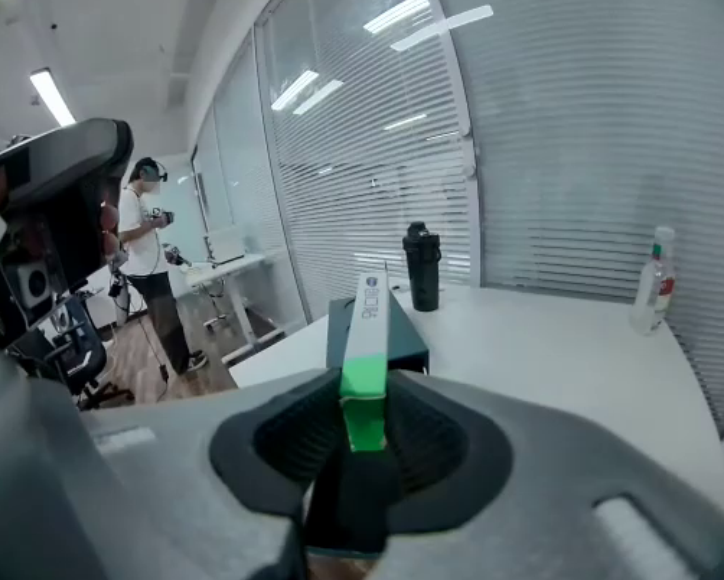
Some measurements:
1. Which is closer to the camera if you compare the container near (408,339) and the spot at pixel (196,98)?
The container near (408,339).
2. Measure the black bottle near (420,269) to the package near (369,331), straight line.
About 39.4 cm.
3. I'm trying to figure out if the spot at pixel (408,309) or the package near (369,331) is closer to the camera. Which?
The package near (369,331).
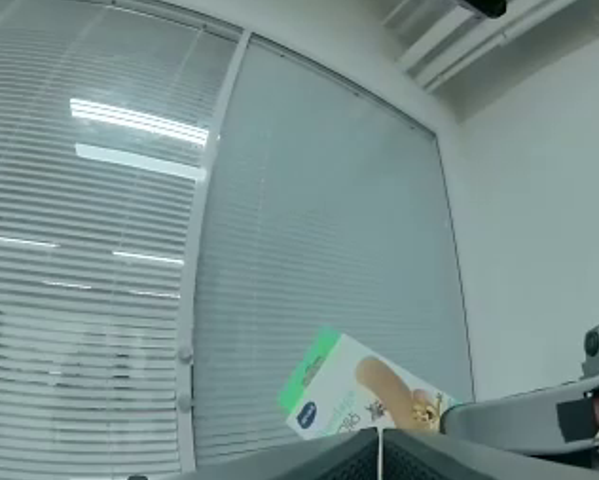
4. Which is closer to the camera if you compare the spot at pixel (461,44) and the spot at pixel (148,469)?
The spot at pixel (148,469).
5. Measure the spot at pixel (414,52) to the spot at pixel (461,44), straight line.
About 29.8 cm.
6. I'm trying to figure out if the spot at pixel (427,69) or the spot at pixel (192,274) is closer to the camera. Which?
The spot at pixel (192,274).
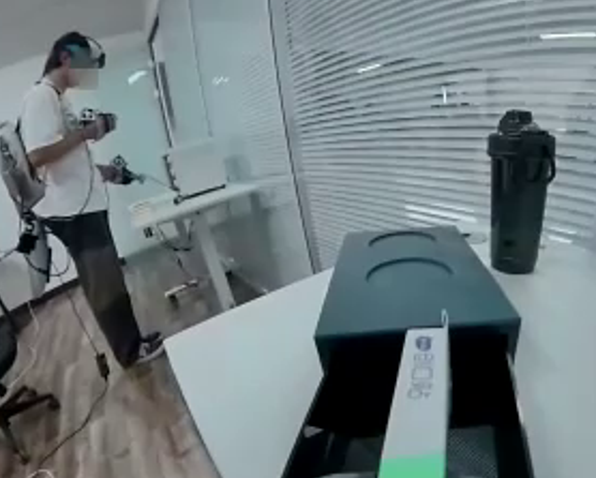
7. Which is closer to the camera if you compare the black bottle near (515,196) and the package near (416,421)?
The package.
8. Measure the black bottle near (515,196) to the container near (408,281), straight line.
About 20.9 cm.
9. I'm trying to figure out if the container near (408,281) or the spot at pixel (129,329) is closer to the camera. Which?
The container near (408,281).
